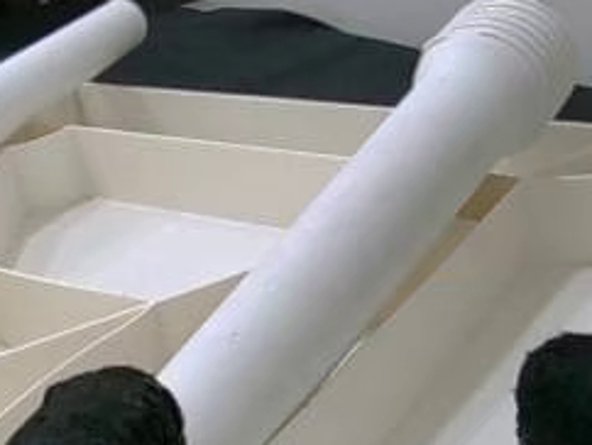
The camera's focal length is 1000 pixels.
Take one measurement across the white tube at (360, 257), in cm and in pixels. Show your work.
Physical size ~ 3.2 cm
Opposite edges: (307, 211), (395, 288)
Size in pixels = sqrt((395 - 307)**2 + (288 - 211)**2) = 117 px
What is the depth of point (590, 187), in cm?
34.4
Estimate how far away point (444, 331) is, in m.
0.302
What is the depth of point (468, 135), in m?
0.305
